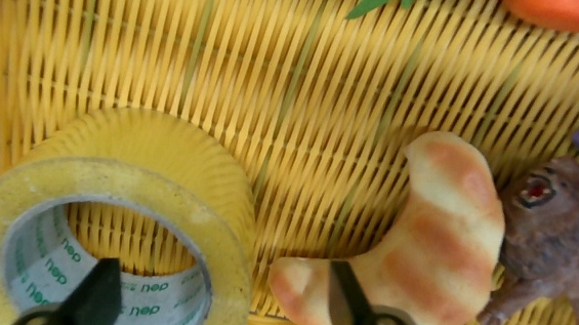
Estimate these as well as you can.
<question>Ignoring the half of the frame that the tape @ (x=104, y=250) is in, which half remains to look at, right or left?</question>
<answer>Right.</answer>
<question>Looking from the camera, on which side of the croissant @ (x=416, y=240) would you find the tape @ (x=104, y=250), left or right?</question>
<answer>Left.</answer>
